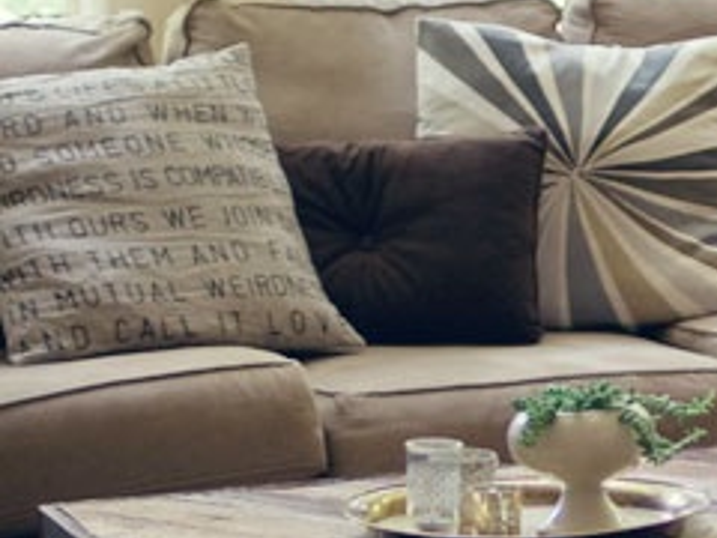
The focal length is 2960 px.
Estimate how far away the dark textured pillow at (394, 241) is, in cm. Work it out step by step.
Edges: (280, 162), (543, 162)
True span ≈ 34.7 cm
Apparent span = 543 - 280 = 263 px
Distance = focal length × true span / apparent span = 2960 × 34.7 / 263 = 390.5 cm
